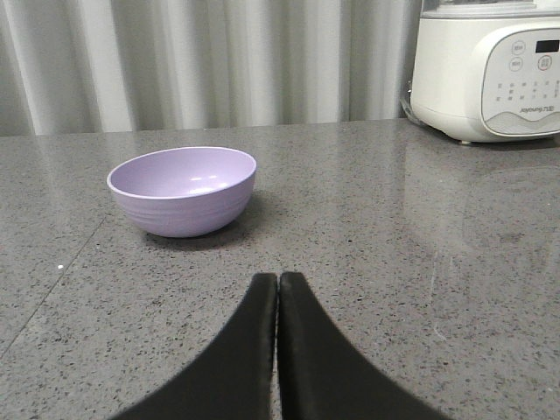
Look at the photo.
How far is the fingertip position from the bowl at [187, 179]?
35.2 centimeters.
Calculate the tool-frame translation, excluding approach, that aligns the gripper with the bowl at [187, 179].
9.3 centimeters to the left; 7.7 centimeters down.
